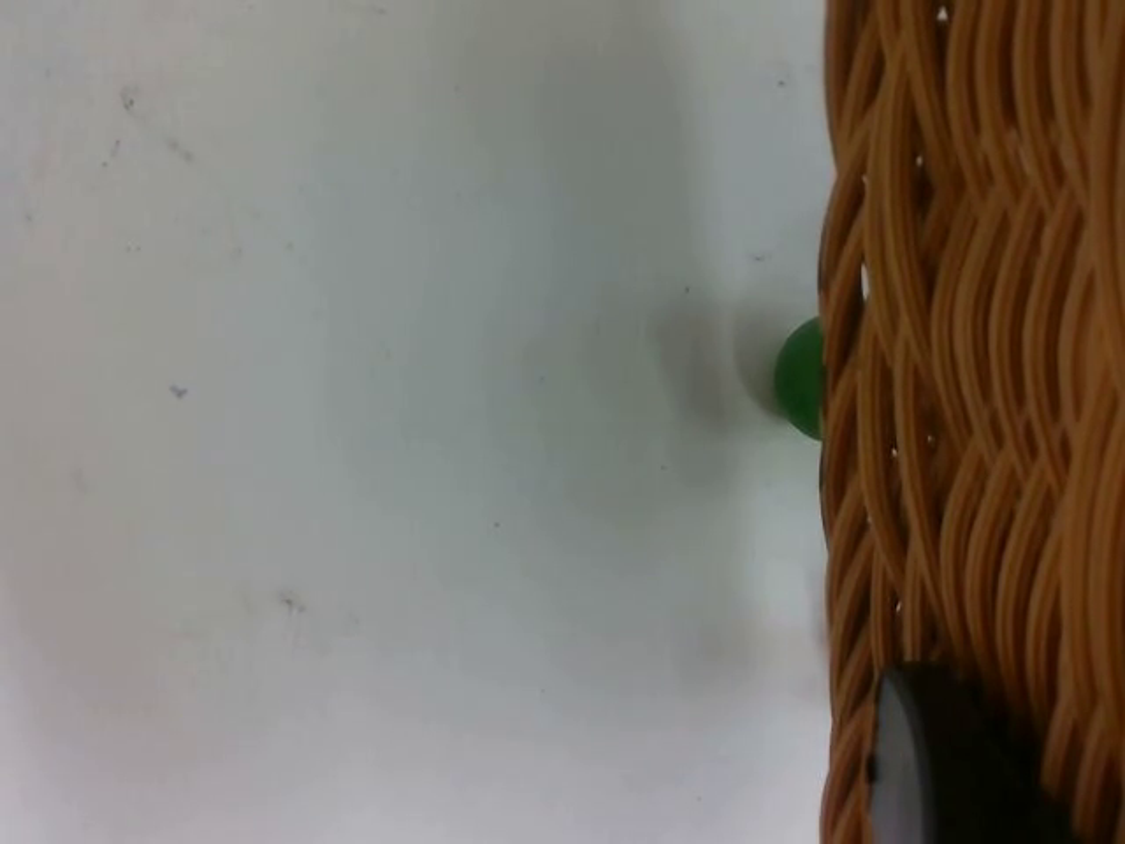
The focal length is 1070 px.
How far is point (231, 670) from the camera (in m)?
0.274
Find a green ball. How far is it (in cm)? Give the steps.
Pixel: (798, 373)
Endpoints: (798, 327), (798, 428)
Span in pixels = 428 - 327 = 101 px
Actual span ≈ 3.4 cm
Distance from the camera = focal length × actual span / span in pixels = 1070 × 3.4 / 101 = 36.0 cm
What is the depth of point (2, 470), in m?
0.251
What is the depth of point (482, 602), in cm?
31.2
